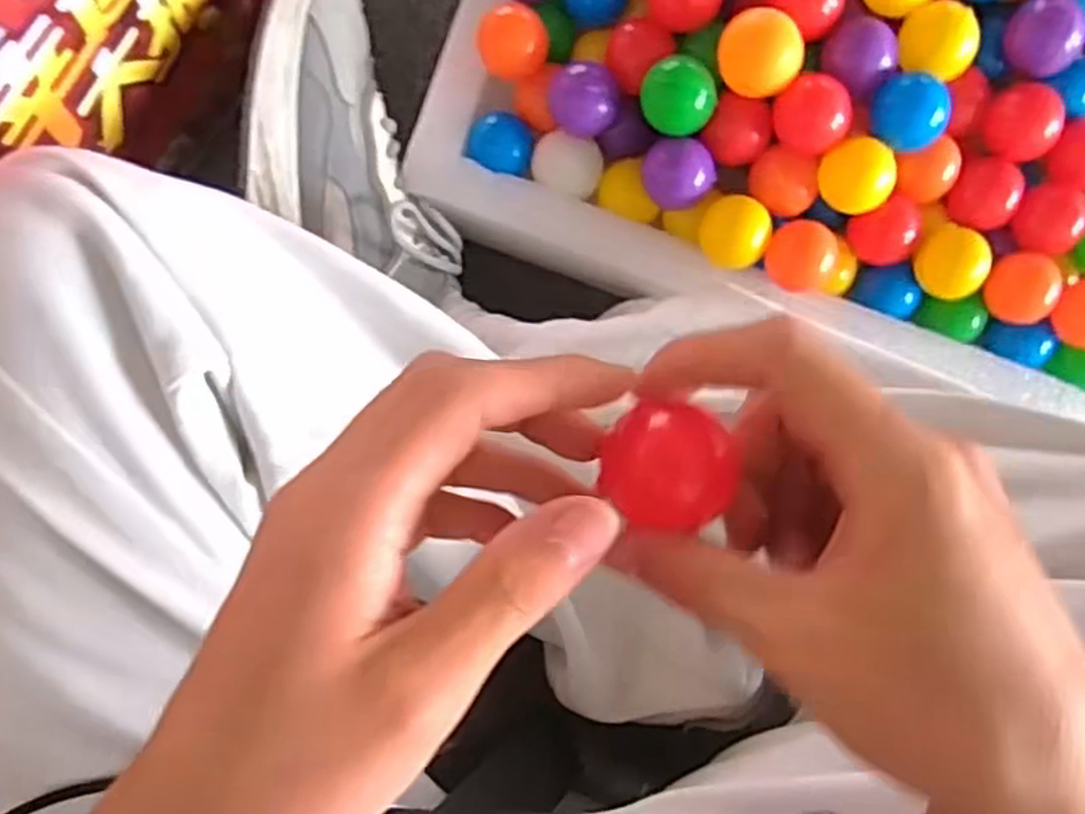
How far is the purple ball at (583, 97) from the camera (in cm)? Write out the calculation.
Edges: (585, 62), (585, 139)
Real size ≈ 4.0 cm
Size in the image = 139 - 62 = 77 px
Focal length ≈ 870 px
Distance from the camera = focal length × real size / size in the image = 870 × 4.0 / 77 = 45.2 cm
